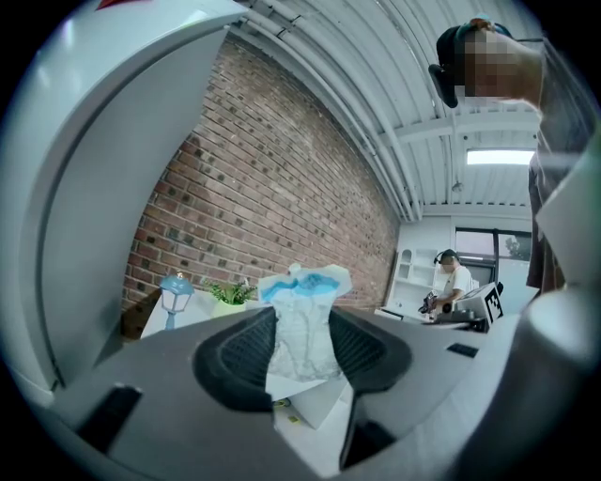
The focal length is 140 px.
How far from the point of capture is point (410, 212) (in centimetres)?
213.7

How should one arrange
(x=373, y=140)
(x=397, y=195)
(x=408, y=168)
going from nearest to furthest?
(x=373, y=140)
(x=408, y=168)
(x=397, y=195)

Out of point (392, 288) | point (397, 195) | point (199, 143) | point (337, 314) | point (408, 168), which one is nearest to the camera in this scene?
point (337, 314)

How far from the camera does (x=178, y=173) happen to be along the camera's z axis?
500 mm

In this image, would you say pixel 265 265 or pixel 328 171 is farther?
pixel 328 171

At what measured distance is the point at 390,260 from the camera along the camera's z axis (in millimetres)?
2294

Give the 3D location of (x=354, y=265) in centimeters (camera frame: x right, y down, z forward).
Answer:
(58.4, 26.6, 146.3)

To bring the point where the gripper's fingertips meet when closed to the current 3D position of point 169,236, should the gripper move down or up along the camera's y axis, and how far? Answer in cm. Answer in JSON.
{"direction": "up", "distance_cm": 7.4}

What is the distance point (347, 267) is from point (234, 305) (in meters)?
1.18

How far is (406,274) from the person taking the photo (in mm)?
2120

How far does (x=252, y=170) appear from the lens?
722 mm

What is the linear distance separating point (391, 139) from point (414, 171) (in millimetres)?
1056

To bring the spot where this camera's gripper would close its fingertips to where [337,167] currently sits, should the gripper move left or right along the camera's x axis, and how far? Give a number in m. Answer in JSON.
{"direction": "right", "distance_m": 0.330}

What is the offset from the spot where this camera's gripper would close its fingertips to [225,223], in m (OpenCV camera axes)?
(-0.383, -0.143, 0.556)

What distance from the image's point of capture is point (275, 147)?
795mm

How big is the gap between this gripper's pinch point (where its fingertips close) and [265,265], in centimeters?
75.0

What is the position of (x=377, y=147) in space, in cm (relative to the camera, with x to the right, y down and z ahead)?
(85.9, -102.8, 129.1)

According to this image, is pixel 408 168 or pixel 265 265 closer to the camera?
pixel 265 265

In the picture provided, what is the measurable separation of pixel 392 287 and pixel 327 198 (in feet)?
7.05

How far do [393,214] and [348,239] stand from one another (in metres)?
1.62

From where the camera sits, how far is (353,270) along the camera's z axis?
1462 millimetres

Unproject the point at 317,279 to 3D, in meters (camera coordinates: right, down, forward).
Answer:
(0.012, 0.027, 0.096)

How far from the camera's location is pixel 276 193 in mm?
832

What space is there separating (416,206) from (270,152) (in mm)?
2374

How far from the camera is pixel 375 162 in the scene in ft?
5.08

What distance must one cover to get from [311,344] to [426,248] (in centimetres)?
292.2

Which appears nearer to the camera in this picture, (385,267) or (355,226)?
(355,226)
